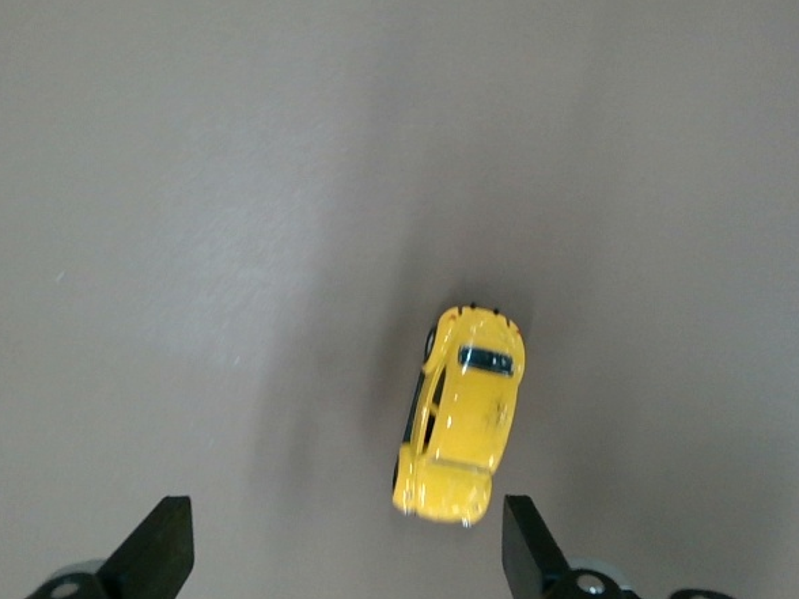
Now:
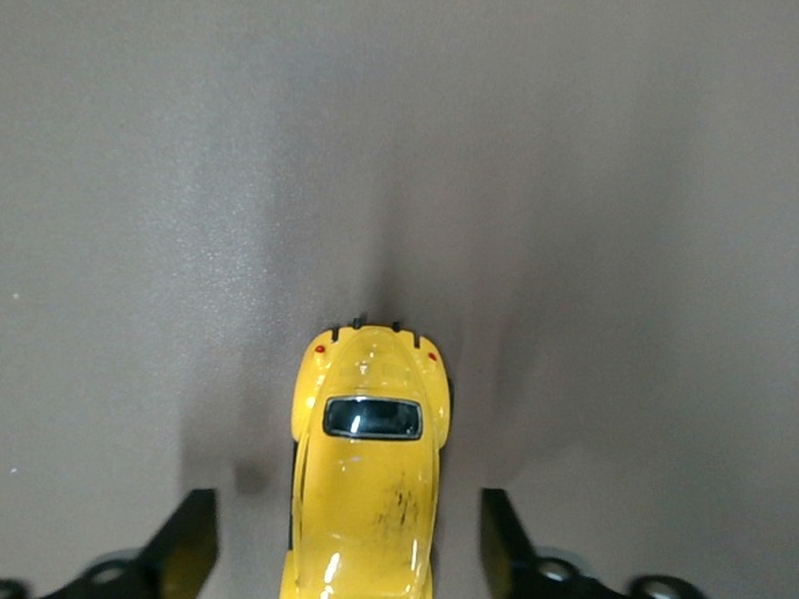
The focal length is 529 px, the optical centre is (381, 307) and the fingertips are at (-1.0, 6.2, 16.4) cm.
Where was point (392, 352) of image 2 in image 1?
[495, 325]
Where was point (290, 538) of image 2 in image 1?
[409, 420]
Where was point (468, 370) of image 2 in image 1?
[537, 342]
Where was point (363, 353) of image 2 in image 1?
[478, 323]
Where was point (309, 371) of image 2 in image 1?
[445, 329]
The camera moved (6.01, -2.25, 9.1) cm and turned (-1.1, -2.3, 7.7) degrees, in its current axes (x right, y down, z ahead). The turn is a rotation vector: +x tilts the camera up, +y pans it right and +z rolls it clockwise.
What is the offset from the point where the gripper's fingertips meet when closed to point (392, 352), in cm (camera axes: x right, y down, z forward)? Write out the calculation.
Same point in image 1: (495, 325)
Lens distortion: small
With the camera's turn undone = (495, 325) rotated by (1.1, 2.3, -7.7) degrees = (518, 298)
Shift in x = 518 − 392 = 126 px
Pixels from centre = 518 − 381 = 137 px
Depth = (focal length × move right − pixels from centre × move ahead) / shift = (529 × 6.01 − 137 × 9.1) / 126 = (3179.29 − 1246.7) / 126 = 1932.59 / 126 = 15.3 cm
Right of the camera = (x − centre x) × depth / focal length = (392 − 381) × 15.3 / 529 = 0.3 cm
Down from the camera = (y − centre y) × depth / focal length = (352 − 307) × 15.3 / 529 = 1.3 cm
Offset = (right, down, depth) − fingertips = (0.3, 1.3, 15.3) − (-1.0, 6.2, 16.4) = (1.3, -4.9, -1.1) cm
Between the fingers? no
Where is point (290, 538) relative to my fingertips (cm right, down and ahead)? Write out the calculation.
Same point in image 1: (409, 420)
Lens distortion: small
With the camera's turn undone = (409, 420) rotated by (1.1, 2.3, -7.7) degrees = (444, 404)
Shift in x = 444 − 290 = 154 px
Pixels from centre = 444 − 381 = 63 px
Depth = (focal length × move right − pixels from centre × move ahead) / shift = (529 × 6.01 − 63 × 9.1) / 154 = (3179.29 − 573.3) / 154 = 2605.99 / 154 = 16.9 cm
Right of the camera ≈ -3.0 cm
Down from the camera ≈ 7.5 cm
Offset = (right, down, depth) − fingertips = (-3.0, 7.5, 16.9) − (-1.0, 6.2, 16.4) = (-2.0, 1.3, 0.5) cm
Between the fingers? maybe
